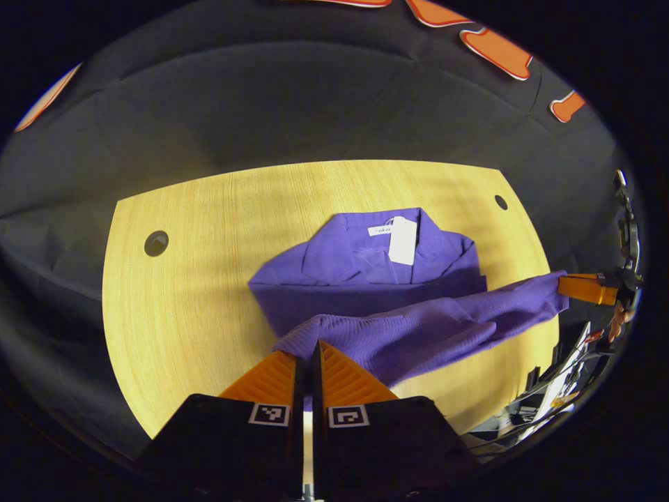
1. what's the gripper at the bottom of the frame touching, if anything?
purple fabric
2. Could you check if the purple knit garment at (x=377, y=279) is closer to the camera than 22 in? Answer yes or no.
yes
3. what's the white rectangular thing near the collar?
It's a tag on the garment.
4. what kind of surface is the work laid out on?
a light wood-grain tabletop
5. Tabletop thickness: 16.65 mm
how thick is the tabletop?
The tabletop is 16.65 mm thick.
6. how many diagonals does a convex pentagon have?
A convex pentagon has five diagonals.
